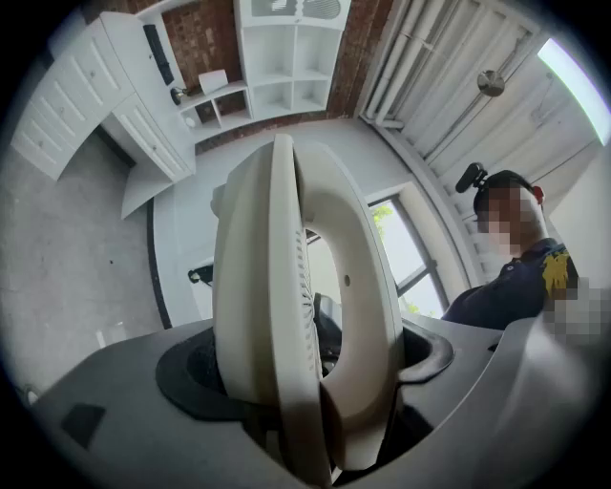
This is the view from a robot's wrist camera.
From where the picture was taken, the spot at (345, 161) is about 4.1 feet away.
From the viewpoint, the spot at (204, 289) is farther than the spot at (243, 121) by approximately 0.6 feet.
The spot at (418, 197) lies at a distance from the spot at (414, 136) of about 2.4 feet.
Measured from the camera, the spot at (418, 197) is 4.2 feet away.
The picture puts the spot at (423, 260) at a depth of 4.6 feet.
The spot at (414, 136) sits 3.9 feet from the camera.
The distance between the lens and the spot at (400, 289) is 4.3 feet.
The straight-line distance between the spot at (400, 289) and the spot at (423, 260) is 1.6 feet.
